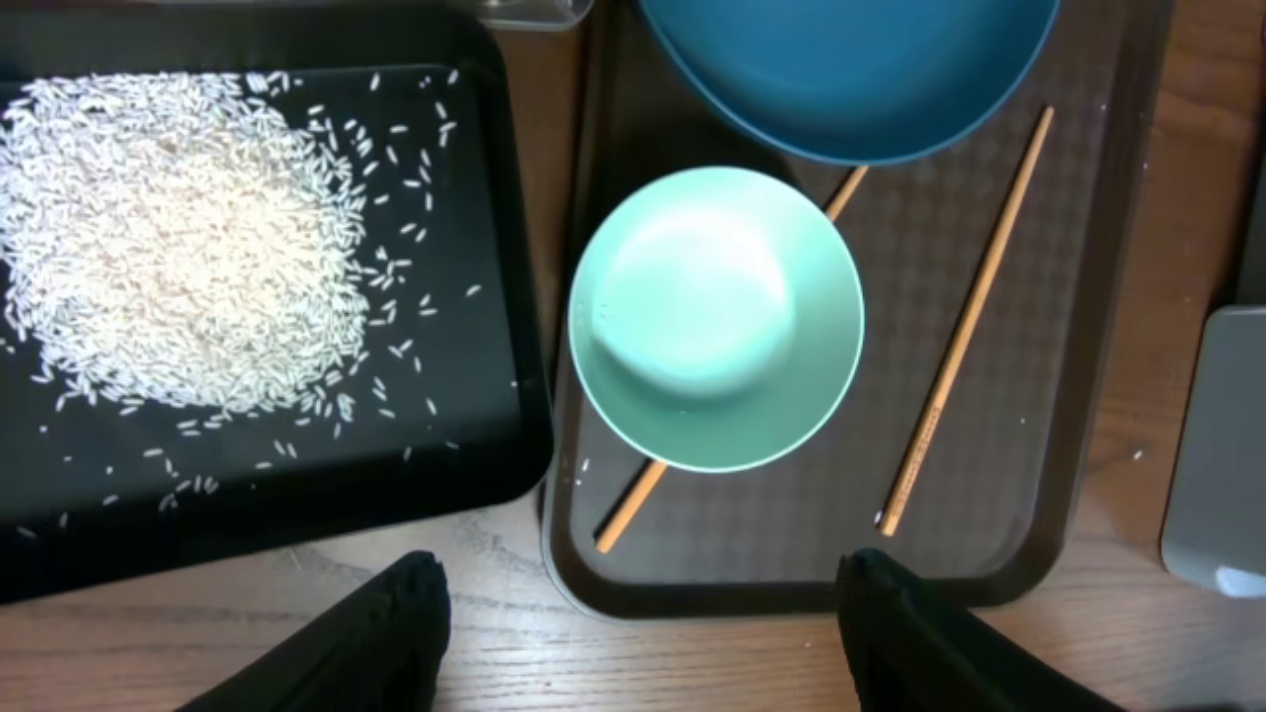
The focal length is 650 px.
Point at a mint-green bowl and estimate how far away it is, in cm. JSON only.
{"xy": [719, 309], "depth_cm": 29.8}
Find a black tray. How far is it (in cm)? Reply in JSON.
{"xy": [341, 491], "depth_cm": 27.1}
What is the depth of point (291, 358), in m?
0.260
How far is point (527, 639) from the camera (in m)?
0.307
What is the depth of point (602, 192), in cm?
28.3
